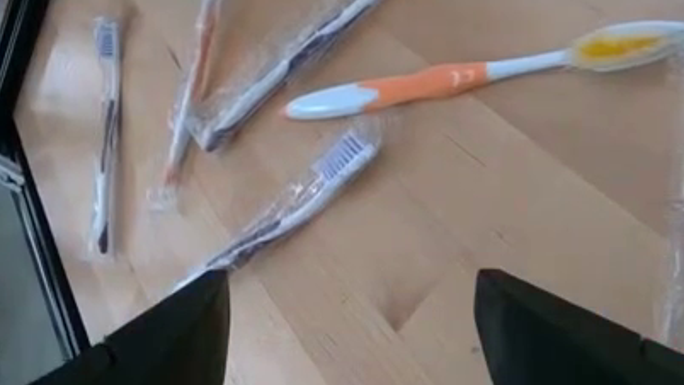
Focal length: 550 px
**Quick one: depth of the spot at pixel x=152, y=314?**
Roughly 0.081 metres from the viewpoint.

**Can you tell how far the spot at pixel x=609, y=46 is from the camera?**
Its depth is about 0.172 metres.

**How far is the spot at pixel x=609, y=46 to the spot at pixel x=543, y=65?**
Somewhere around 0.028 metres.

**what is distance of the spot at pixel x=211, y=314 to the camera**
I'd estimate 0.088 metres.

